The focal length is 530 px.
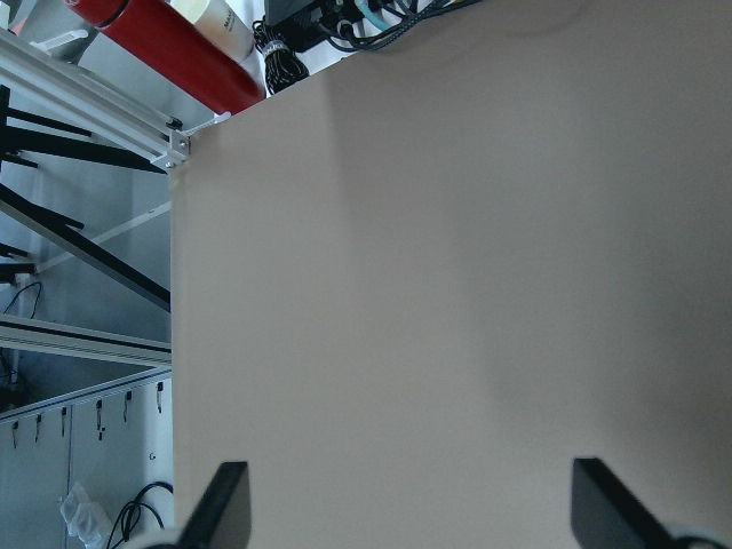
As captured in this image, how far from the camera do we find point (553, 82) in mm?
408

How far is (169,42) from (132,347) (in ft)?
3.338

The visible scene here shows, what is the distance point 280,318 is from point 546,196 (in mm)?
249

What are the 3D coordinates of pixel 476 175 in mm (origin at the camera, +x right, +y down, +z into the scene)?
(87, -81, 423)

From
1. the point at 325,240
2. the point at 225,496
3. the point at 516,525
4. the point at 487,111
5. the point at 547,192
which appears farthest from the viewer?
the point at 325,240

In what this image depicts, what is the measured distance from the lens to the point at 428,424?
15.20 inches

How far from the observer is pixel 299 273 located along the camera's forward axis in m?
0.487

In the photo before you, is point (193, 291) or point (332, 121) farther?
point (193, 291)

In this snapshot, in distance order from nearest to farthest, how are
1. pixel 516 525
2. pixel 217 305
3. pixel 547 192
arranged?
pixel 516 525, pixel 547 192, pixel 217 305

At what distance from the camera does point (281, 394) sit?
1.507 ft

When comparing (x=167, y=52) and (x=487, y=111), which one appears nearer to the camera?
(x=487, y=111)

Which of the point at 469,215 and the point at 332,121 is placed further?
the point at 332,121

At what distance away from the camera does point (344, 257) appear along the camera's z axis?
466 millimetres

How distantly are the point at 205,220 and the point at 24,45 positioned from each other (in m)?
0.215

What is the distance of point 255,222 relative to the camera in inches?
20.88

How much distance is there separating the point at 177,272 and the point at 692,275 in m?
0.470

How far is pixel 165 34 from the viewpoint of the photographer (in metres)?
0.538

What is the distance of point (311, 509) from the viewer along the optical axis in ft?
1.363

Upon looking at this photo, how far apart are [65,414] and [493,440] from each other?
6.424ft

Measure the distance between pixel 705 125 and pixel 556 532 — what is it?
0.279m

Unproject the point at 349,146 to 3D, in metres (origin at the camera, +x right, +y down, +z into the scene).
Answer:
(-0.016, -0.121, 0.493)

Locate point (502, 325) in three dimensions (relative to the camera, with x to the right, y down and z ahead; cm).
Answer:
(9.7, 3.4, 38.0)

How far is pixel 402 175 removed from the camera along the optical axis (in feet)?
1.501
